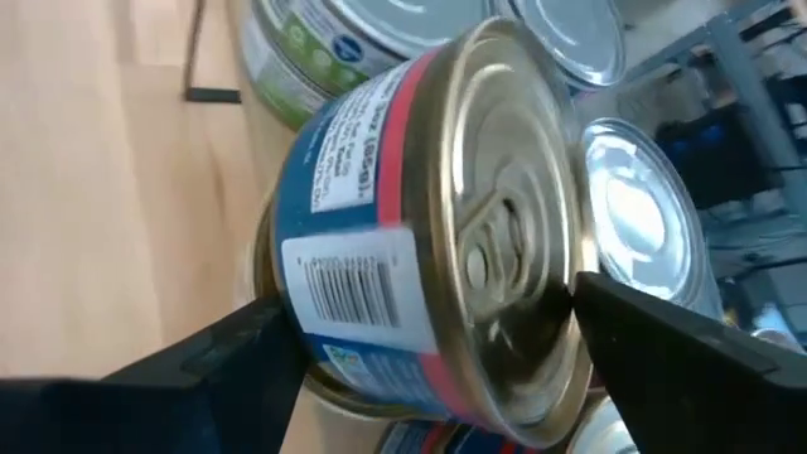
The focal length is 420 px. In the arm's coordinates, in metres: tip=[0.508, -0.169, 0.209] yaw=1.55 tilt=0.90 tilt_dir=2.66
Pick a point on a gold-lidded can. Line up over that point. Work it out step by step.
Gold-lidded can: at (428, 238)
Going straight down, the gripper lands at: (443, 298)
Error right in the image ≈ -0.029 m
Error up in the image ≈ -0.003 m
Image right, in the arm's axes = (cos(yaw), sin(yaw)) = (cos(1.55), sin(1.55)) = (0.021, 1.000)
Image up, in the arm's axes = (-sin(yaw), cos(yaw)) = (-1.000, 0.021)
Move = error right · image right + error up · image up = -0.029 · (0.021, 1.000) + (-0.003) · (-1.000, 0.021) = (0.002, -0.029) m
Goal = tip + move = (0.508, -0.169) + (0.002, -0.029) = (0.510, -0.198) m
Length of the move = √(0.002² + (-0.029)²) = 0.029 m
Already lined up (within 0.02 m)? 0.029 ≥ 0.02, so no
